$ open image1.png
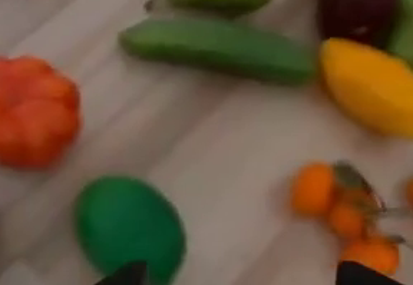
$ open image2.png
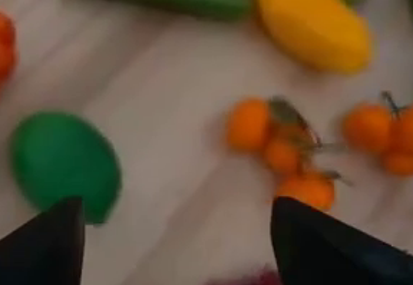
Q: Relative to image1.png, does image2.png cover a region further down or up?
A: Down
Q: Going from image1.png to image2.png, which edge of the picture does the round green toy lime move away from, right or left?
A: Right
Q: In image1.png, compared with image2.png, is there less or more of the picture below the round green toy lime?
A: Less
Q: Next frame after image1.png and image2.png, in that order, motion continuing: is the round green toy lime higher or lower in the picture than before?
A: Higher
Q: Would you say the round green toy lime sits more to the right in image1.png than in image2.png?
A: Yes
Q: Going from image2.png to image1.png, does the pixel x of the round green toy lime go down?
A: No
